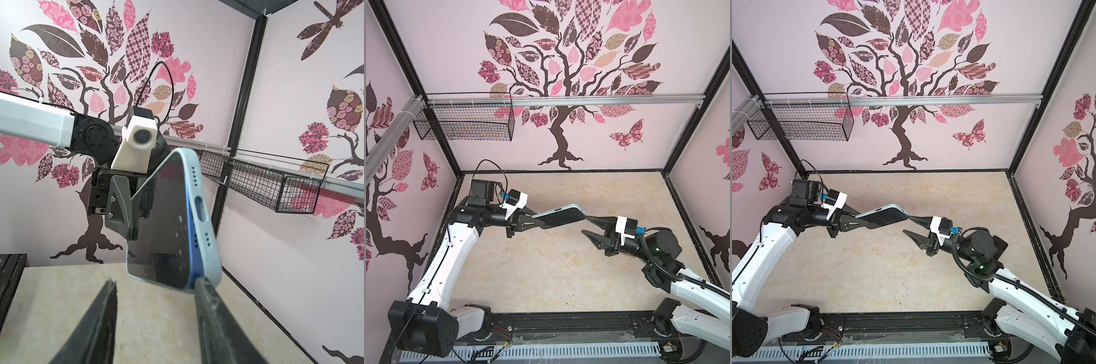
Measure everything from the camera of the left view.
1. To point the jaws dead-on at the pale blue phone case at (203, 202), how much should they move horizontally and vertically in the tool frame? No need to be exact.
Right 3 cm and up 3 cm
